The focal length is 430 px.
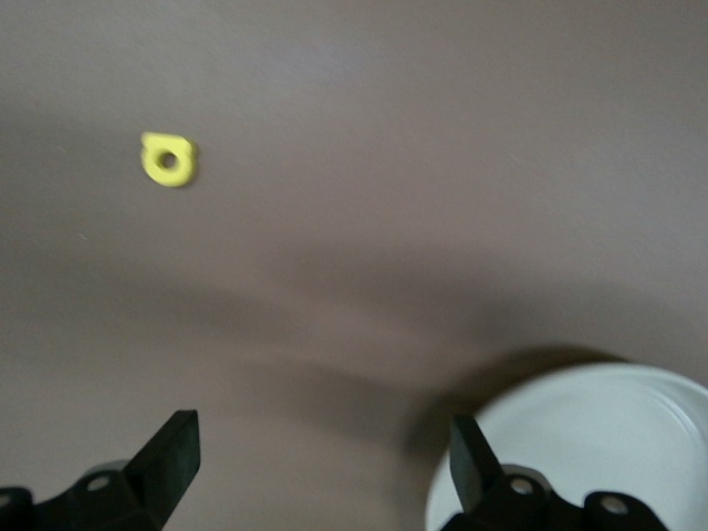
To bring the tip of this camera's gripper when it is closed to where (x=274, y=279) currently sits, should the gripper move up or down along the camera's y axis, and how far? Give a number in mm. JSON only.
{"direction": "up", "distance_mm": 53}

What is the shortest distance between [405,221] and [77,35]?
0.638ft

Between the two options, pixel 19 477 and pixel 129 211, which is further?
pixel 19 477

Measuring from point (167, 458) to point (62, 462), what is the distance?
0.21 m

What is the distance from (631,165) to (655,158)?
1.3 cm

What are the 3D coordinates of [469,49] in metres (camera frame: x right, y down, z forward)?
(0.058, -0.112, 0.219)

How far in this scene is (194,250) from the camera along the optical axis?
242 mm

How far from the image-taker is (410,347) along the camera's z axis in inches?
10.04

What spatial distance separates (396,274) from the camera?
245mm

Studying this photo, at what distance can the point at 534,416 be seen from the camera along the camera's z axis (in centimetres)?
25.8

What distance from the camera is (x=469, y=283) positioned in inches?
9.70

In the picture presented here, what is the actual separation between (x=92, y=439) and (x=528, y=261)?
0.29 metres

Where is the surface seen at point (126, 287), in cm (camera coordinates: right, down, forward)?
(-13.3, 1.1, 24.6)

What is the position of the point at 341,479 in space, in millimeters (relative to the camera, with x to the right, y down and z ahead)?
(-10, 138, 276)

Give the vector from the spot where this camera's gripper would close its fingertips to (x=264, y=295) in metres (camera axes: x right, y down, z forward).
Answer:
(-0.042, -0.043, 0.084)

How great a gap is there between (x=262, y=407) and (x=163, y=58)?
0.20 metres

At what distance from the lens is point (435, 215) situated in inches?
9.37

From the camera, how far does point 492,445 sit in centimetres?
26.3

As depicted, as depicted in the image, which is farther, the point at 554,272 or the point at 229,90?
the point at 554,272

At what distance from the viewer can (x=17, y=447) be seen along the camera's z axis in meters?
0.27

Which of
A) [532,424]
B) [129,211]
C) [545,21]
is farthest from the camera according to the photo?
[532,424]

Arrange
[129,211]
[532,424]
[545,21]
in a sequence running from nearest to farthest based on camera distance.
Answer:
[545,21] → [129,211] → [532,424]

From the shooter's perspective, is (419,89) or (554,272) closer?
(419,89)

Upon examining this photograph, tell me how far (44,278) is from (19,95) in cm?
9.9

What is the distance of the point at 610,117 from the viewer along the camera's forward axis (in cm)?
22.7

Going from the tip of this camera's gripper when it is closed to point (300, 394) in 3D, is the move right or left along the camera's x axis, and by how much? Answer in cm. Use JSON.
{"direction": "left", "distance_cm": 2.4}

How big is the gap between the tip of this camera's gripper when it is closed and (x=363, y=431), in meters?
0.11
